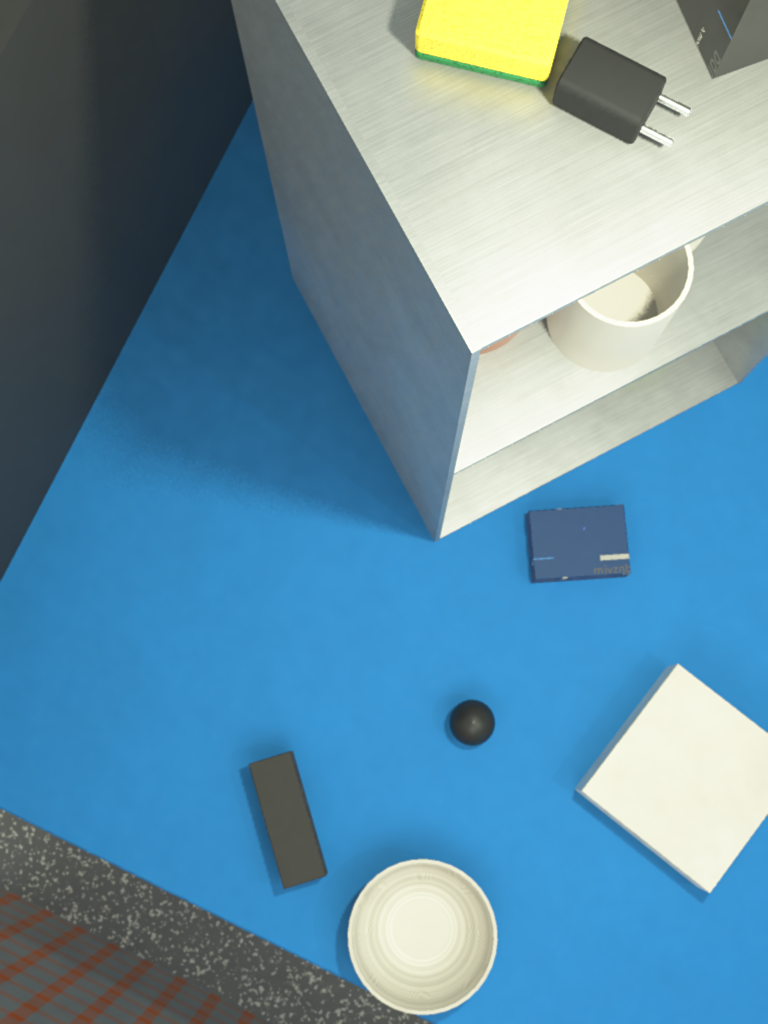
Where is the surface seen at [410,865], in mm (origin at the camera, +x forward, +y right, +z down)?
(1185, 24, 318)

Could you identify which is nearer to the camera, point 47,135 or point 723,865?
point 47,135

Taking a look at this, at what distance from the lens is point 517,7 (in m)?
0.659

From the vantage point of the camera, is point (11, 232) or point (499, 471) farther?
point (499, 471)

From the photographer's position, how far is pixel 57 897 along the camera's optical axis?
1877mm

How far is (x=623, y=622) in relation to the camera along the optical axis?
126.0cm

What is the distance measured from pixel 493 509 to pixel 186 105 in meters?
0.470

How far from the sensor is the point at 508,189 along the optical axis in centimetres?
66.9

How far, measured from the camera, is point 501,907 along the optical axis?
3.990 ft

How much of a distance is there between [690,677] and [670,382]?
11.57 inches

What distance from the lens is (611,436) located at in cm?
128.6

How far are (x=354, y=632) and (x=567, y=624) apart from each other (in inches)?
8.04

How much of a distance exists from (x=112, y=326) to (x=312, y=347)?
196 millimetres

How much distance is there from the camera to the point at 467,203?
668 mm

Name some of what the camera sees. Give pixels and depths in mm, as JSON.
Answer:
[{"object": "block", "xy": [288, 819], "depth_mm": 1196}, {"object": "bowl", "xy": [422, 937], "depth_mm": 1208}]

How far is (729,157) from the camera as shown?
2.203ft

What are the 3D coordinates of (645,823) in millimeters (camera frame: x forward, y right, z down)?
(1179, 234, 279)

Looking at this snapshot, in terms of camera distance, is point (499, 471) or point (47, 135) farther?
point (499, 471)
